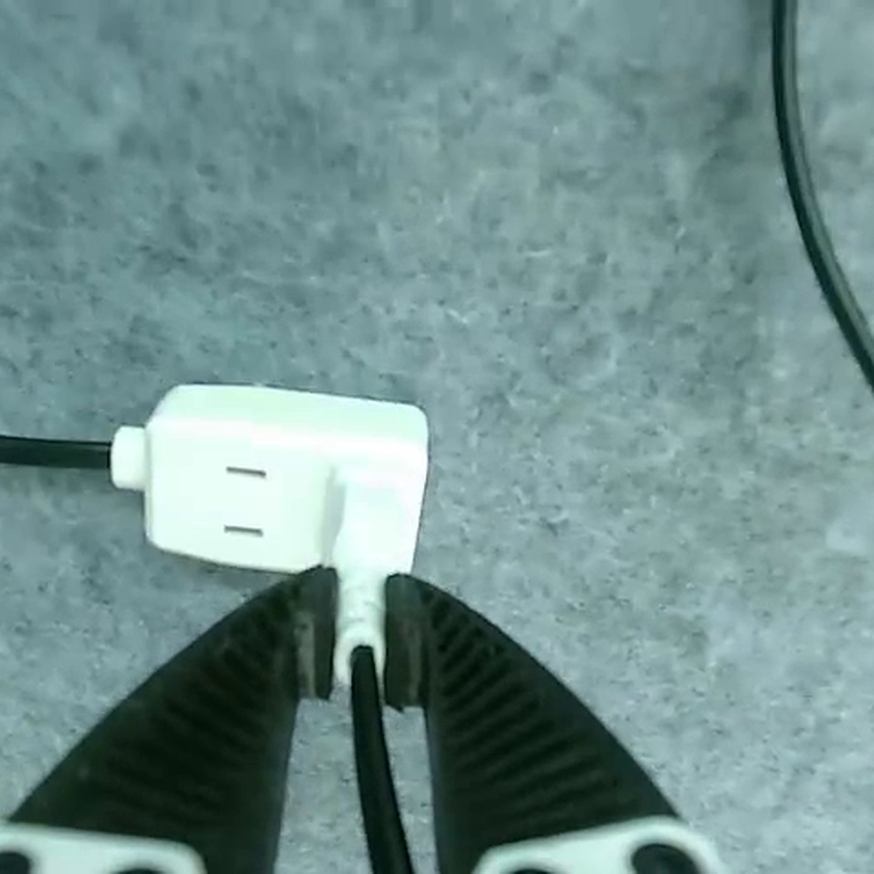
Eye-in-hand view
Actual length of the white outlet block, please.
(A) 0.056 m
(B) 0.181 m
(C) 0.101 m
(A) 0.056 m
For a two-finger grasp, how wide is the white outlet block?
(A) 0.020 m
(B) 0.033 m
(B) 0.033 m
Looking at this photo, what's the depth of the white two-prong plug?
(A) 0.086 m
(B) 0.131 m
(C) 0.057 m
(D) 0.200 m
(B) 0.131 m
